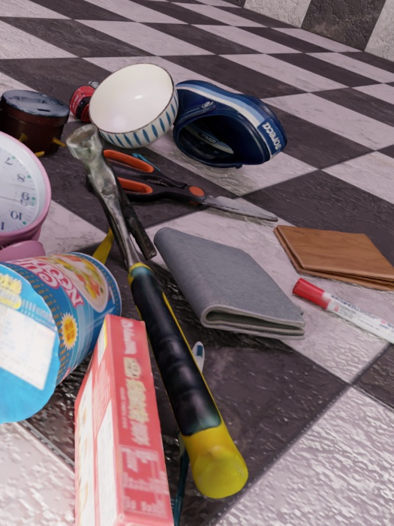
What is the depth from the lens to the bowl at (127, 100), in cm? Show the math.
Opposite edges: (88, 105), (177, 105)
Actual size parallel to the image plane ≈ 11.7 cm
Size in pixels = 177 - 88 = 89 px
Focal length ≈ 690 px
Depth = focal length * actual size / size in pixels = 690 * 11.7 / 89 = 90.7 cm
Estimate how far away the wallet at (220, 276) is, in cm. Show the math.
Opposite edges: (156, 233), (303, 337)
Actual size parallel to the image plane ≈ 15.6 cm
Size in pixels = sqrt((303 - 156)^2 + (337 - 233)^2) = 180 px
Depth = focal length * actual size / size in pixels = 690 * 15.6 / 180 = 59.8 cm
